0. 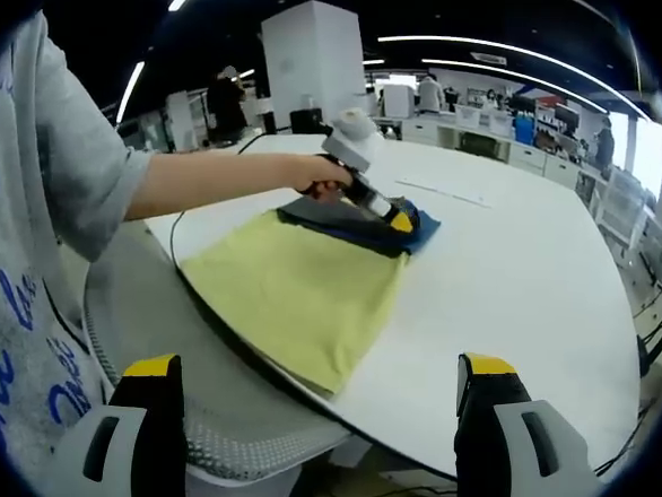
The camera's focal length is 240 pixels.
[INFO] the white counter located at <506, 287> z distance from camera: 29.6 centimeters
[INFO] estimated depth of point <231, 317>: 29.7 centimeters
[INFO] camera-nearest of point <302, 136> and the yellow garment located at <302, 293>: The yellow garment located at <302, 293>
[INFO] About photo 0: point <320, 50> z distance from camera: 221.7 centimeters
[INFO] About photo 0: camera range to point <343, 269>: 36.3 centimeters
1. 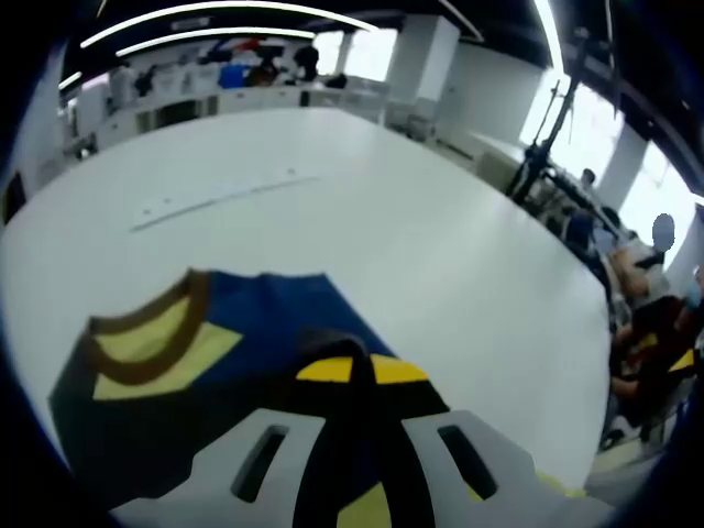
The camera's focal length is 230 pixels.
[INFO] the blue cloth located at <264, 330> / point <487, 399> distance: 18.8 centimeters
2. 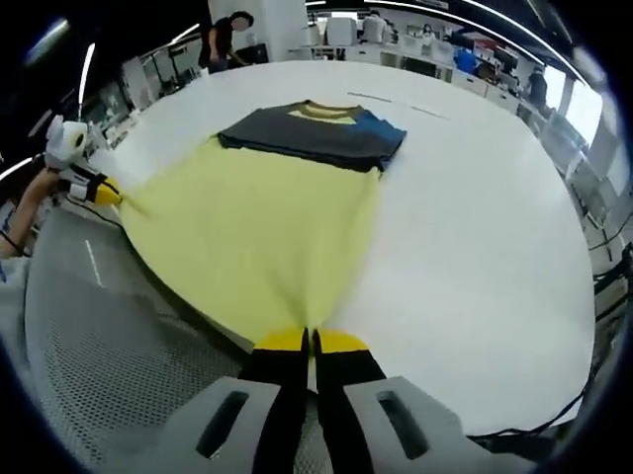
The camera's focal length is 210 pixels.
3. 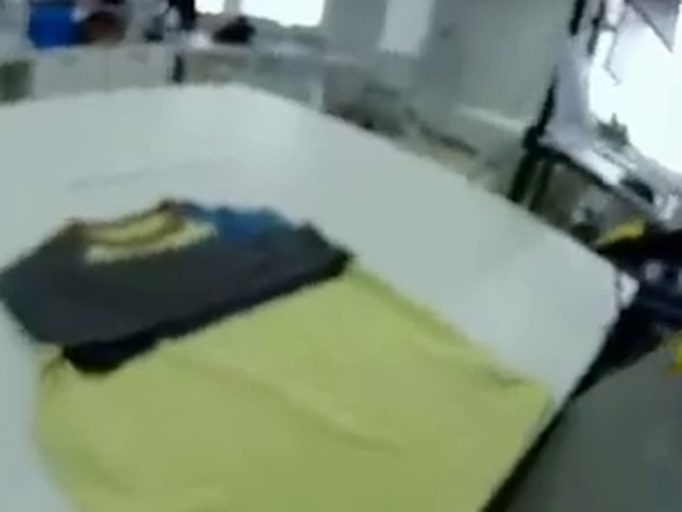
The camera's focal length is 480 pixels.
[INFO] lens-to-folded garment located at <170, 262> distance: 42.6 centimeters
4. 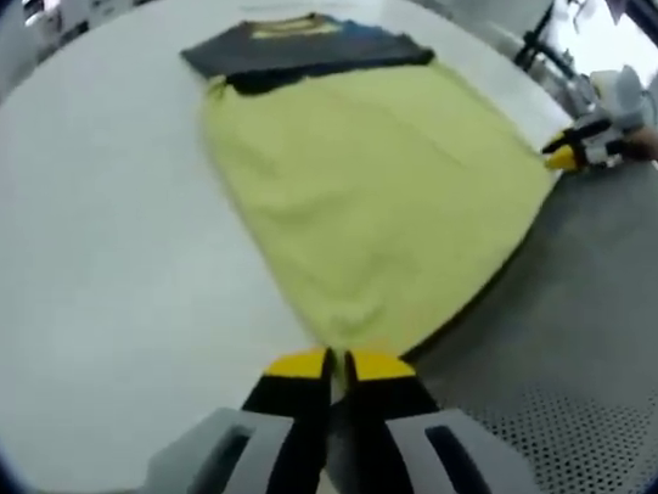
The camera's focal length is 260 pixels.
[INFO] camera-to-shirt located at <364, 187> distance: 16.4 centimeters
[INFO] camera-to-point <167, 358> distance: 10.8 centimeters
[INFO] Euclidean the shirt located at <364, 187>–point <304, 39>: 26.0 centimeters
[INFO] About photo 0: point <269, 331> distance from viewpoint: 27.6 centimeters
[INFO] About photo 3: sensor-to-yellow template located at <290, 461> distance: 27.1 centimeters
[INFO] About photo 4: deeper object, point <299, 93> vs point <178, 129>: Point <299, 93>
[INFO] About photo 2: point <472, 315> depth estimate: 14.6 centimeters
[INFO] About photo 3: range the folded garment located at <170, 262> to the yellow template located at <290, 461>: 23.4 centimeters
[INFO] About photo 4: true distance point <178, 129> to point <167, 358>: 17.0 centimeters
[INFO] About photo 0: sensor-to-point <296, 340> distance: 26.4 centimeters
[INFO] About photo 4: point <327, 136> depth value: 17.5 centimeters
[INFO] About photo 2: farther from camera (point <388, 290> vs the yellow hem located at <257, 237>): The yellow hem located at <257, 237>
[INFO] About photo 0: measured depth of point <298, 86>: 268.4 centimeters
